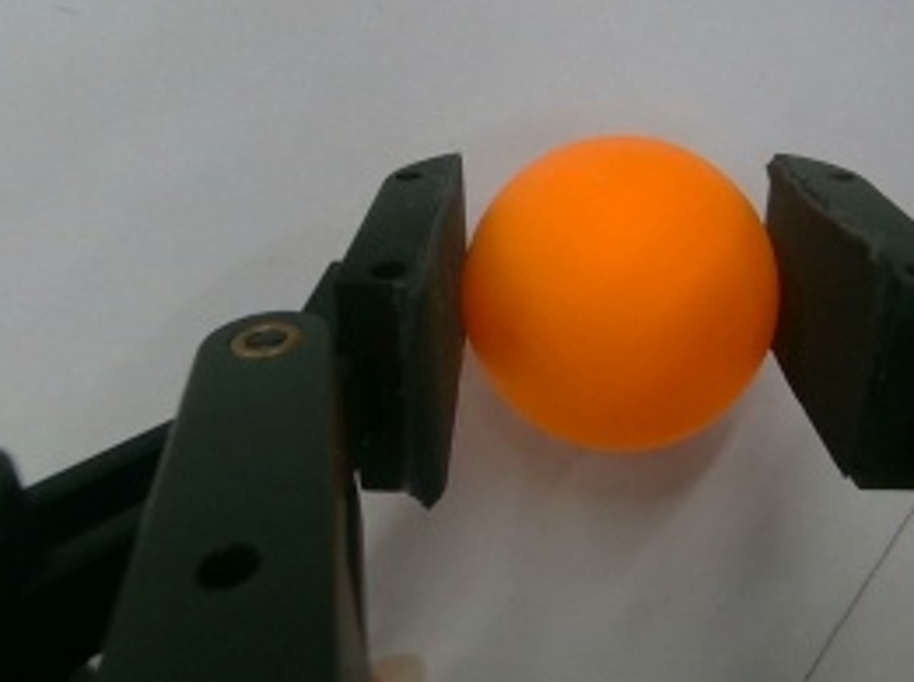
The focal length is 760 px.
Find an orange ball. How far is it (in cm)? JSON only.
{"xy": [621, 274], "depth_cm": 7.7}
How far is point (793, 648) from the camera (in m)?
0.108
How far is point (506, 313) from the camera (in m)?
0.084
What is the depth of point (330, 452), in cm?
6.0
